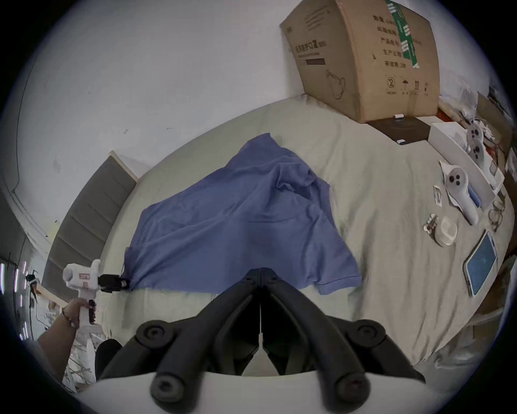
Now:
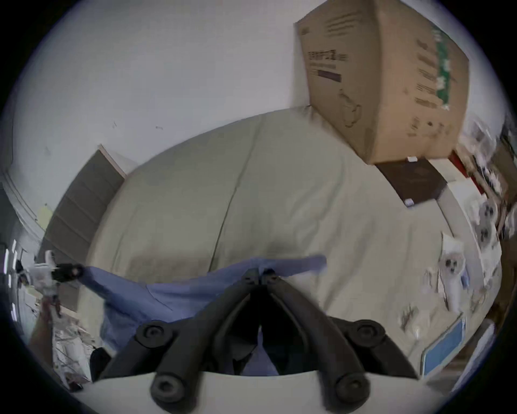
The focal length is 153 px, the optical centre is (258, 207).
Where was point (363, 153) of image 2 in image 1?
[354, 115]
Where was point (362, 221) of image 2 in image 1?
[363, 156]
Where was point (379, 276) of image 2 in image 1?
[391, 191]
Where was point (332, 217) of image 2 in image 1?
[337, 157]
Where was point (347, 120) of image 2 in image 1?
[336, 93]
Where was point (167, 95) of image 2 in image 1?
[175, 98]
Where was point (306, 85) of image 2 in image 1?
[299, 76]
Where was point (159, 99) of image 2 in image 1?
[168, 103]
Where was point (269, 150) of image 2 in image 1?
[274, 127]
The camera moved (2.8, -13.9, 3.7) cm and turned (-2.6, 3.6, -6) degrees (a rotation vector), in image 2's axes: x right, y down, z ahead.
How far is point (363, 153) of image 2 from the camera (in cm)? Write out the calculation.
In image 1: (354, 115)
Lens distortion: too large to triangulate
Estimated depth ~ 36.7 cm
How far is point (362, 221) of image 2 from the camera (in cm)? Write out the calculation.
In image 1: (363, 156)
Lens distortion: too large to triangulate
Estimated depth ~ 27.2 cm
